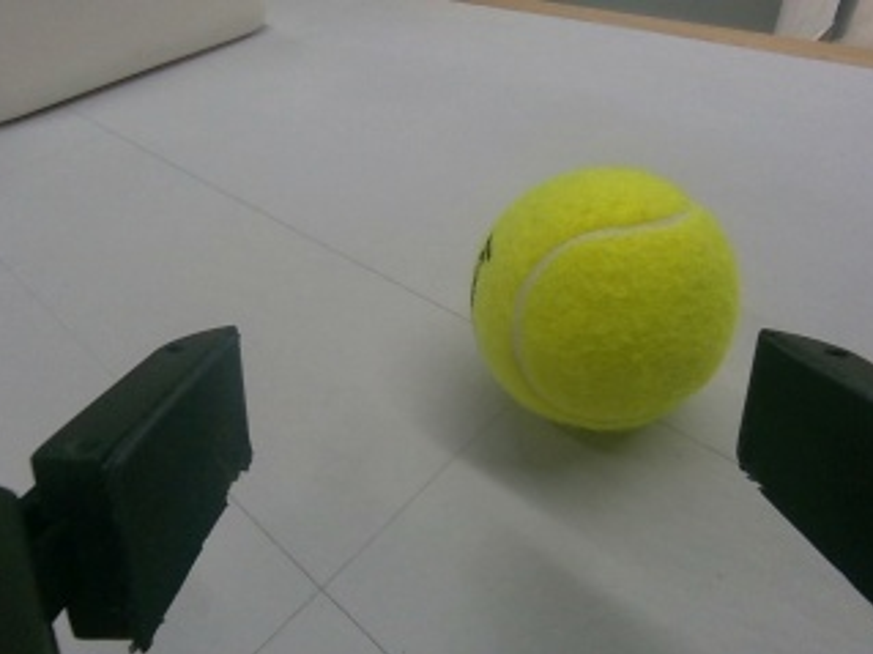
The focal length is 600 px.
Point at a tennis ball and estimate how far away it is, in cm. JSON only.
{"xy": [606, 294], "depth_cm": 12.6}
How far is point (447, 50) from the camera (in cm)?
40.2
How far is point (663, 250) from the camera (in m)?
0.13
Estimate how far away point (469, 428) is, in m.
0.17
